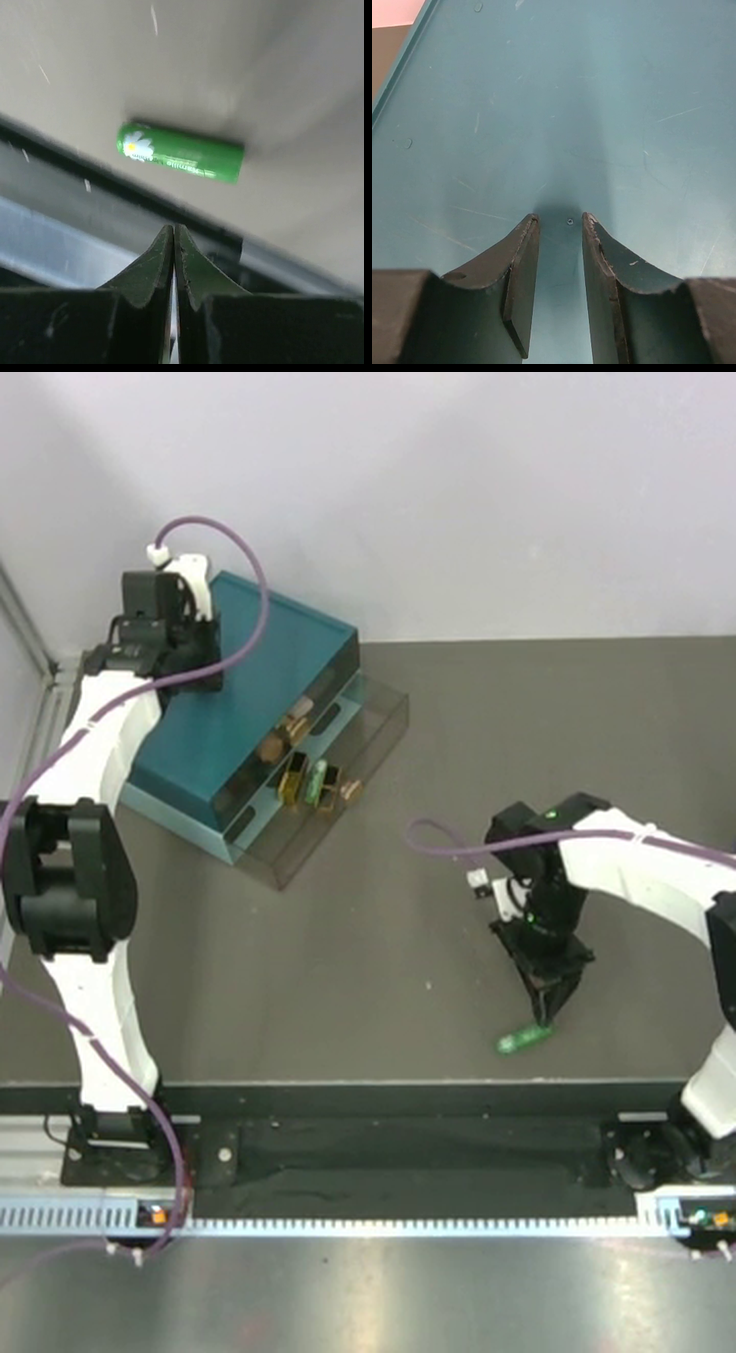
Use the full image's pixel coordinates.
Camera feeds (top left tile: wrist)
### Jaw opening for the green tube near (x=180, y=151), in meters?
I'd estimate 0.023 meters.

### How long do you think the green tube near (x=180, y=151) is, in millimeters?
Roughly 73 millimeters at its longest.

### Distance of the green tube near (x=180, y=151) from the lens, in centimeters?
The green tube near (x=180, y=151) sits about 16.9 centimeters away.

